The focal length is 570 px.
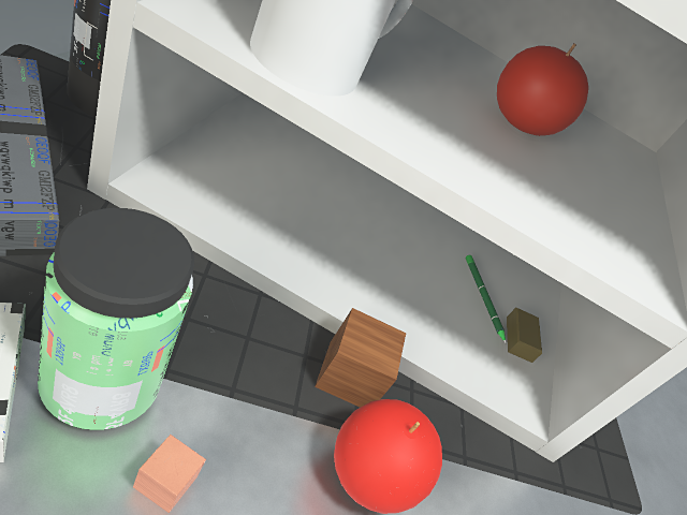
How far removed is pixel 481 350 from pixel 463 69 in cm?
26.0

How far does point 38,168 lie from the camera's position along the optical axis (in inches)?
16.97

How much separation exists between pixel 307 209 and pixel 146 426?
254 millimetres

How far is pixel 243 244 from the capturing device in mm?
487

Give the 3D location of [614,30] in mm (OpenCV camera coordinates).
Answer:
(263, -220, 538)

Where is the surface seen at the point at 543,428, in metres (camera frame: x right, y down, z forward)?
(0.170, 0.145, 0.475)

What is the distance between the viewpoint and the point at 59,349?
0.996 ft

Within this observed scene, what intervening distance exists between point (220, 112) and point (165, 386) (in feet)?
1.048

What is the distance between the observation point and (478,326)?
0.531 m

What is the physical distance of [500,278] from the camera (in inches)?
23.55

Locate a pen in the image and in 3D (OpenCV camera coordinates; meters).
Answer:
(485,297), at (0.141, 0.040, 0.556)

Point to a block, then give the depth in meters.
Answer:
[524,335], 0.519 meters

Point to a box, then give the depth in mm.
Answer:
(15, 159), 429 mm

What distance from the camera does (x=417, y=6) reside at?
59.2 cm

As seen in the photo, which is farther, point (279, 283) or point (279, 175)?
point (279, 175)

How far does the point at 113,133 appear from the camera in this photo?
0.442m

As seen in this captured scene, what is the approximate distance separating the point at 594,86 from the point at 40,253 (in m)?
0.528

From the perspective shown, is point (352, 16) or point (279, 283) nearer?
point (352, 16)

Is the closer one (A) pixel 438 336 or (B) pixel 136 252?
(B) pixel 136 252

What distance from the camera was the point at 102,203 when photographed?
48.2 centimetres
